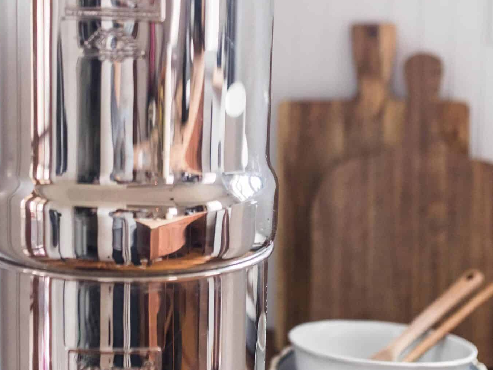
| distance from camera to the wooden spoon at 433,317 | 165 centimetres |
